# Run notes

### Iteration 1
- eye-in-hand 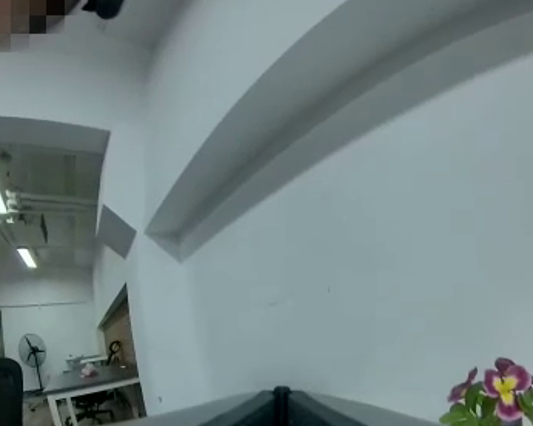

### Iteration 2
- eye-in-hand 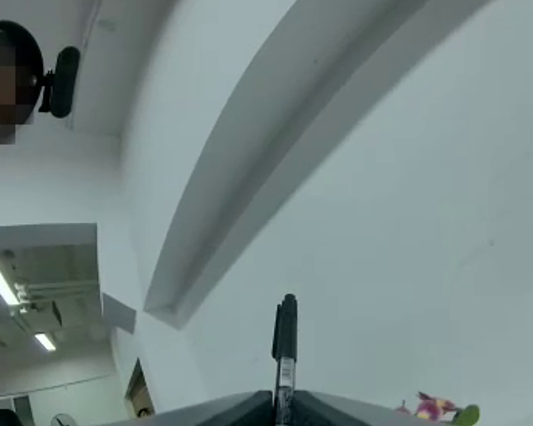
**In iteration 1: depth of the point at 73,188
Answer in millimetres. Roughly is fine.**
2668 millimetres

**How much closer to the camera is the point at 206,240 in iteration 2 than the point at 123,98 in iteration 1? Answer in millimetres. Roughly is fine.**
584 millimetres

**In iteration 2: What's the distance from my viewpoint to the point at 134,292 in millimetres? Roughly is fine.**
1073 millimetres

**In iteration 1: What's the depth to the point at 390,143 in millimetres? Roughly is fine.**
425 millimetres

